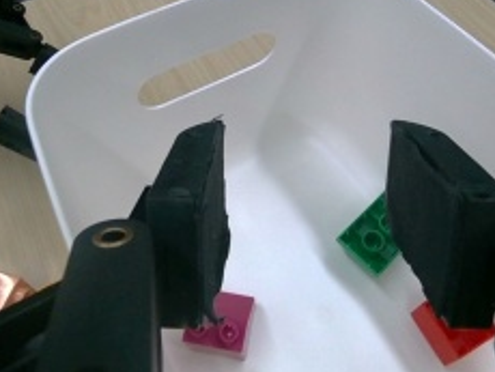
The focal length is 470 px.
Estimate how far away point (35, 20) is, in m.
0.42
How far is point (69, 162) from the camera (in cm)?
20.2
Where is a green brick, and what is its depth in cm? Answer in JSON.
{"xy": [366, 239], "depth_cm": 27.9}
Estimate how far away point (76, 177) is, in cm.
20.4
